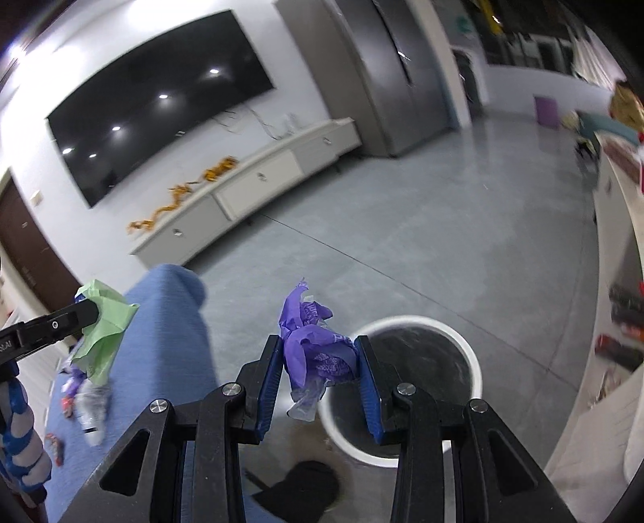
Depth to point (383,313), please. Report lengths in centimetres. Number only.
75
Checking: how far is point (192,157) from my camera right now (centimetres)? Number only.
140
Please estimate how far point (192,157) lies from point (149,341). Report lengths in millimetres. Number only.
1582
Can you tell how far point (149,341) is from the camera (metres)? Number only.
0.28
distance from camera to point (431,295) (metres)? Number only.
0.72
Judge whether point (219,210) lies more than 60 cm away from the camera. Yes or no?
yes
